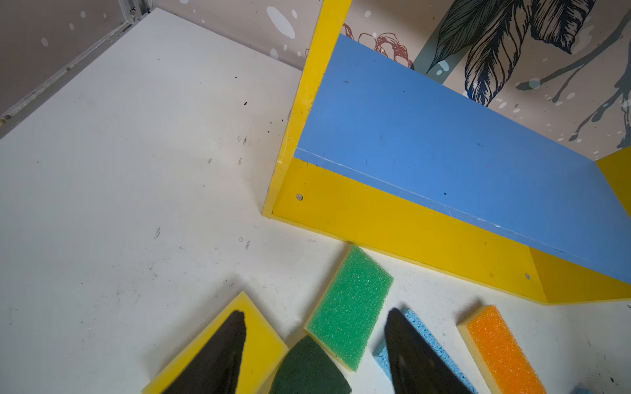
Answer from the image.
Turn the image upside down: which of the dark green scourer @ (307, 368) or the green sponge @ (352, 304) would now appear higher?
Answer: the dark green scourer
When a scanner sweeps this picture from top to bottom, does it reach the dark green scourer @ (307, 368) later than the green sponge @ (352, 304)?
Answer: yes
